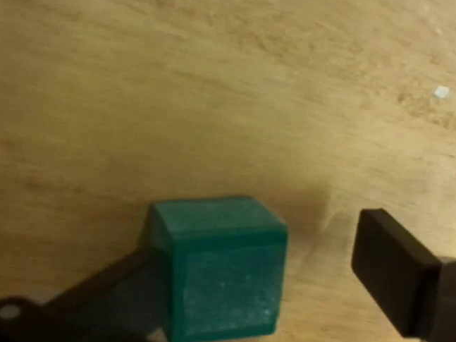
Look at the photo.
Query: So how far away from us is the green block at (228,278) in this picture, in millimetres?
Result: 138 millimetres
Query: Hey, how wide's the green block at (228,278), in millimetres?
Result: 34 millimetres
